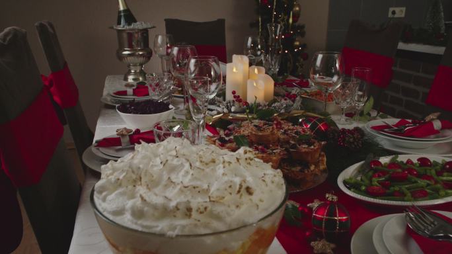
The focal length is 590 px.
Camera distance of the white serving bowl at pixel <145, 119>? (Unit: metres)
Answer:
1.64 m
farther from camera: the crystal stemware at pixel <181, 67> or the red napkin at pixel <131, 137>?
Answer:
the crystal stemware
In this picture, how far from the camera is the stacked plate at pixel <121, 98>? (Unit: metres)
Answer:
1.98 m
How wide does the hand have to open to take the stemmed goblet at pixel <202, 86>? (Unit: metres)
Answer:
0.09 m
